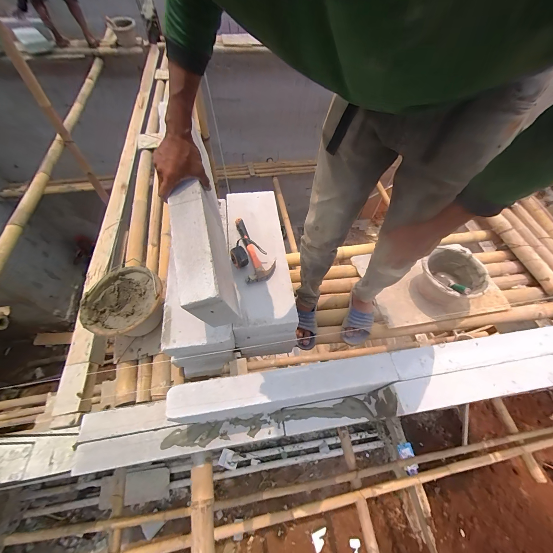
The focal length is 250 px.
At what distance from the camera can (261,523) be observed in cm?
190.5

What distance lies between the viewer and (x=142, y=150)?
59.70 inches

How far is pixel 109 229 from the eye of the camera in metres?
1.418

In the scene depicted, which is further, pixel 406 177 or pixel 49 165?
pixel 49 165

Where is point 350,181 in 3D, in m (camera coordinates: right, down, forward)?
(0.168, -0.218, 0.576)

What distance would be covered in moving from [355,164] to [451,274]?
34.97 inches

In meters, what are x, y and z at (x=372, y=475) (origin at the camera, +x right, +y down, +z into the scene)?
(0.806, 1.663, 2.112)

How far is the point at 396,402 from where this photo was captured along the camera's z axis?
2.181ft

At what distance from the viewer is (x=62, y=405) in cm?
97.2

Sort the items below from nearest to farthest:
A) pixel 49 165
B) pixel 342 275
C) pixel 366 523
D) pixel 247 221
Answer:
1. pixel 247 221
2. pixel 342 275
3. pixel 49 165
4. pixel 366 523

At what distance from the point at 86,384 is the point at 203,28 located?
4.015 ft

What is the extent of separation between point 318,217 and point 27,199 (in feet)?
5.803

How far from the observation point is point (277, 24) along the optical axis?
0.838 ft

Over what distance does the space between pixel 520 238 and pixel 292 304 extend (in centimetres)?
132.3

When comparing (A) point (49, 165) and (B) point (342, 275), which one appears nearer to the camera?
(B) point (342, 275)

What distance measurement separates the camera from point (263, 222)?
0.972 meters

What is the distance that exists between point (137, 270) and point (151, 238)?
14.87 inches

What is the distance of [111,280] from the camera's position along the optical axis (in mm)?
885

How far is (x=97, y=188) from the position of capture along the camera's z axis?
222.8cm

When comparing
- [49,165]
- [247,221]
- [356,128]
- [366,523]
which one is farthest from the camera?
[366,523]

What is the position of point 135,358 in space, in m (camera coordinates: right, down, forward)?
(-0.499, 0.291, 0.892)

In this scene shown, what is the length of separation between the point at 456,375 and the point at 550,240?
1168mm

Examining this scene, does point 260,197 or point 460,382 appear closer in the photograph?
point 460,382
